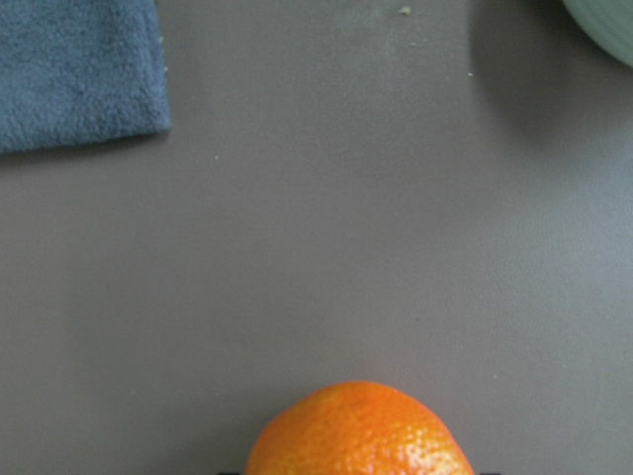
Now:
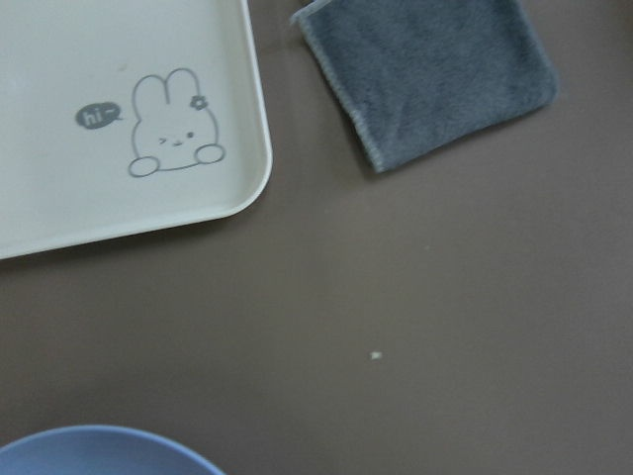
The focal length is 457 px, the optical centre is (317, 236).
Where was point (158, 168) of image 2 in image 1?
out of view
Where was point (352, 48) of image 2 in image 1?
out of view
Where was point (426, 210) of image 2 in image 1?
out of view
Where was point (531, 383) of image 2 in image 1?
out of view
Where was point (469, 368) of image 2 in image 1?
out of view
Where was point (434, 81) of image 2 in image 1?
out of view
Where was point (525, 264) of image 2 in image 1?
[103, 376]
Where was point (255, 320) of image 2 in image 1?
out of view
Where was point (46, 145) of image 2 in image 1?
out of view
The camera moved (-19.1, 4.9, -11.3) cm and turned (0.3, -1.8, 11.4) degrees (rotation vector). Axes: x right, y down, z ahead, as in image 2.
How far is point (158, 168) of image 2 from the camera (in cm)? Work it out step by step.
Match in image 1: out of view, so can't triangulate
Estimated depth ≈ 28.7 cm
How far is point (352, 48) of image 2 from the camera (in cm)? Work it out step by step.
Match in image 1: out of view, so can't triangulate
Estimated depth ≈ 28.5 cm
